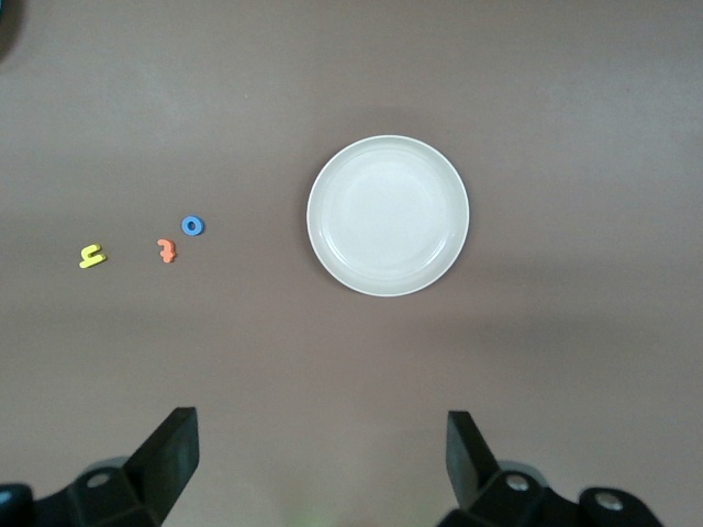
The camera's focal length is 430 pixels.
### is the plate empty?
Yes, nothing on it.

### The spot at column 482, row 316: less than 28 centimetres from camera?
No

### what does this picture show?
A wrist camera view looking down at a plain surface with a plate and a few small colorful pieces, with the gripper at the bottom edge.

### Next: the spot at column 492, row 448 or the spot at column 366, row 174, which is closer to the camera? Use a full sentence.
Of the two, the spot at column 492, row 448 and the spot at column 366, row 174, the one nearest the camera is the spot at column 366, row 174.

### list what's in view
A round white plate, three small colored pieces (yellow, orange and blue), and two black gripper fingers on a grey-brown surface.

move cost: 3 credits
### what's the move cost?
3 credits

